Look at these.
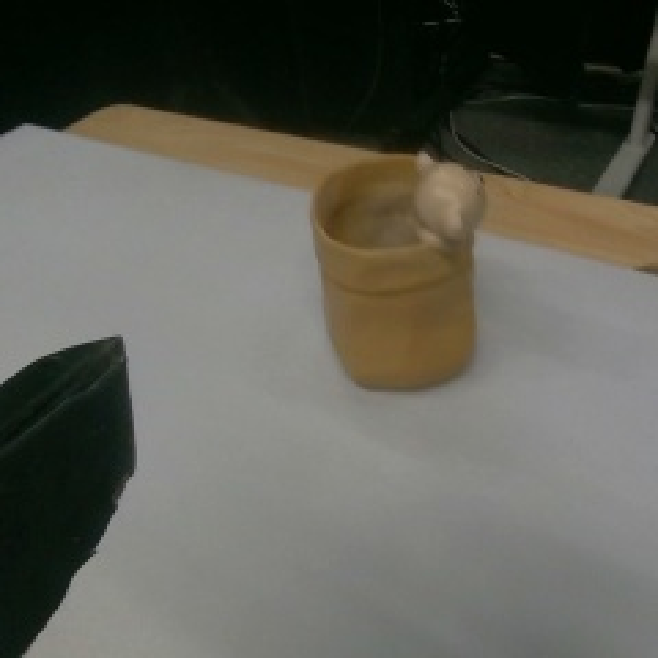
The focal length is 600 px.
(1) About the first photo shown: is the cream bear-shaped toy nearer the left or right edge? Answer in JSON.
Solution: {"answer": "right"}
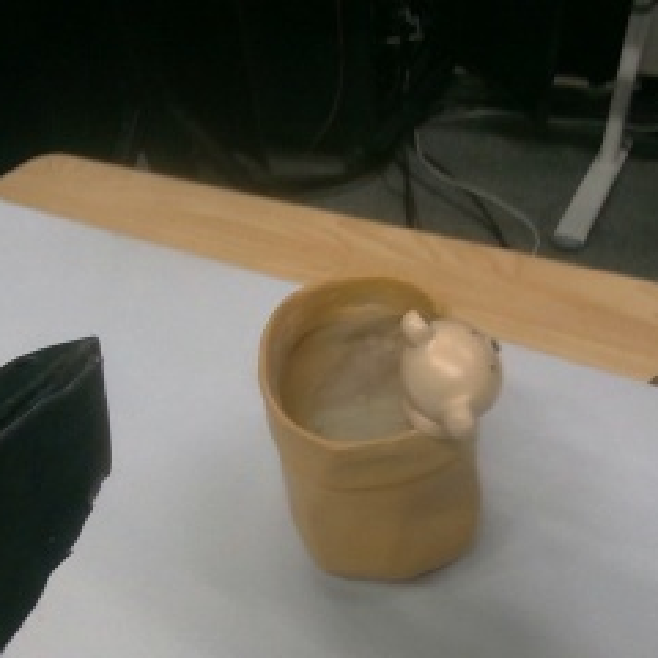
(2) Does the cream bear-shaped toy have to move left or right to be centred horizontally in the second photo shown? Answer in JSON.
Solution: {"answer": "left"}
